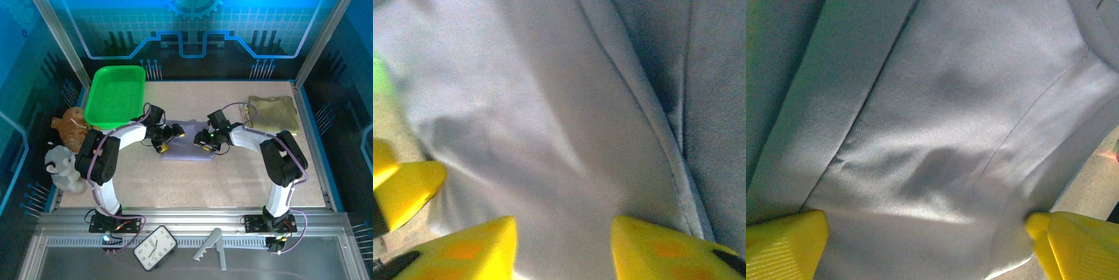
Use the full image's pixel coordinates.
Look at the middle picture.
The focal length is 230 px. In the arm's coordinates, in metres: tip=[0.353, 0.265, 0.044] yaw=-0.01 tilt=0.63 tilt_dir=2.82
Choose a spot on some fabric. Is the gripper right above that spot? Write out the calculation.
Fabric: pixel (548, 105)
Spot straight below the gripper: (583, 209)
Offset right in the image ≈ -0.014 m
Offset up in the image ≈ 0.047 m
Image right, in the arm's axes = (cos(yaw), sin(yaw)) = (cos(-0.01), sin(-0.01)) = (1.000, -0.010)
Image up, in the arm's axes = (-sin(yaw), cos(yaw)) = (0.010, 1.000)
Move = offset right × image right + offset up × image up = -0.014 × (1.000, -0.010) + 0.047 × (0.010, 1.000) = (-0.014, 0.047) m
New position = tip + move = (0.353, 0.265) + (-0.014, 0.047) = (0.339, 0.312) m
Length of the move = √((-0.014)² + 0.047²) = 0.049 m
Lined up (within 0.02 m)? 0.049 ≥ 0.02, so no
